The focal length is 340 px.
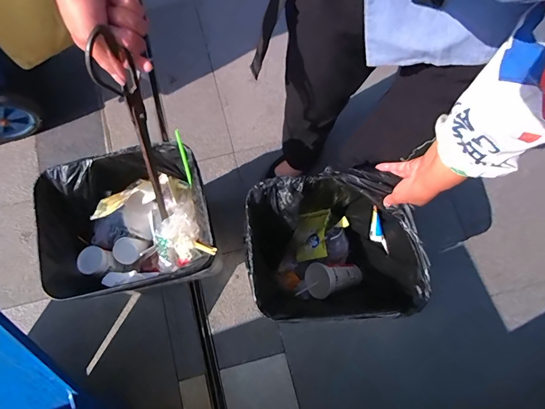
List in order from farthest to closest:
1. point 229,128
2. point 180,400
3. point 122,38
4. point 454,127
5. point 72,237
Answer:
point 229,128 > point 180,400 > point 72,237 > point 454,127 > point 122,38

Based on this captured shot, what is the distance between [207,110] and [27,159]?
585 millimetres

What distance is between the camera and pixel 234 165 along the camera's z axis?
1070 millimetres

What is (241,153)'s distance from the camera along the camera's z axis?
3.547 ft

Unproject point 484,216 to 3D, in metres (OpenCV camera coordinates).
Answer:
(0.645, 0.038, 1.105)

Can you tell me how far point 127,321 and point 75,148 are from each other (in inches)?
22.75

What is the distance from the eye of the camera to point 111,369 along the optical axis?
828mm

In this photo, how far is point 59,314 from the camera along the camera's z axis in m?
0.936

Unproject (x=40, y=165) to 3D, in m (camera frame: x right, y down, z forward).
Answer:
(-0.728, -0.123, 1.023)

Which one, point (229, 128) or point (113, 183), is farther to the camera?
point (229, 128)

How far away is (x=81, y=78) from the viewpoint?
1037 mm

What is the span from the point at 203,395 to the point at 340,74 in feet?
2.768

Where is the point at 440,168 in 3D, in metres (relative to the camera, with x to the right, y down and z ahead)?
(0.226, -0.049, 0.481)

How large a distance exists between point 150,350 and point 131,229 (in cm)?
35.9

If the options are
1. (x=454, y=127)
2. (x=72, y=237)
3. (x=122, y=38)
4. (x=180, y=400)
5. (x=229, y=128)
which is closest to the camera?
(x=122, y=38)

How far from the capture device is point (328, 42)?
523mm

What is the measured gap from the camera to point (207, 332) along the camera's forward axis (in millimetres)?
945

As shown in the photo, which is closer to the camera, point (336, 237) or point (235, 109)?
point (336, 237)

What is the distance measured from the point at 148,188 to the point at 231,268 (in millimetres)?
438

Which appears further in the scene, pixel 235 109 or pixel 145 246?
pixel 235 109

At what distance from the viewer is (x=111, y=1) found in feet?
1.135

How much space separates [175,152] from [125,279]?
0.262m

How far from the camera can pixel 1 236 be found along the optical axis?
37.85 inches
